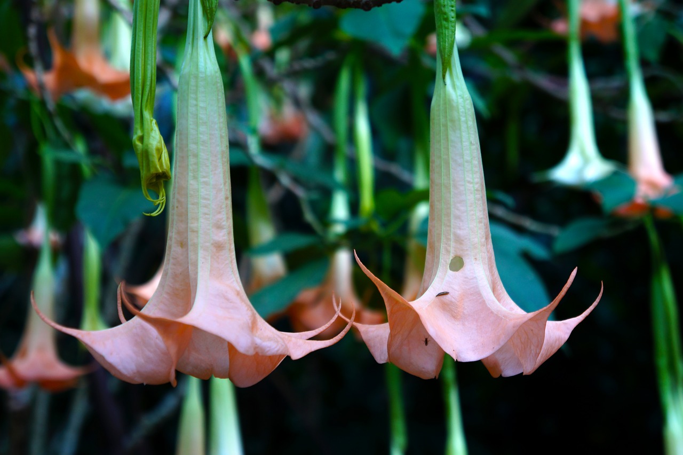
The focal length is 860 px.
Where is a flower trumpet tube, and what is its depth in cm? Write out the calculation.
Location: (461, 264)
Edges: (437, 7), (470, 359)
Apparent span = sqrt((470 - 437)^2 + (359 - 7)^2) = 354 px
Physical span ≈ 22.0 cm
Distance = focal length * physical span / apparent span = 860 * 22.0 / 354 = 53.4 cm
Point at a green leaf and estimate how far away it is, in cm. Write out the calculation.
Location: (519, 266)
Edges: (502, 225), (536, 310)
Apparent span = sqrt((536 - 502)^2 + (310 - 225)^2) = 92 px
Physical span ≈ 7.8 cm
Distance = focal length * physical span / apparent span = 860 * 7.8 / 92 = 72.9 cm
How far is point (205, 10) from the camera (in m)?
0.534
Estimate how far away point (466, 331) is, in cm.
52.5
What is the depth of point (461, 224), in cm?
54.7
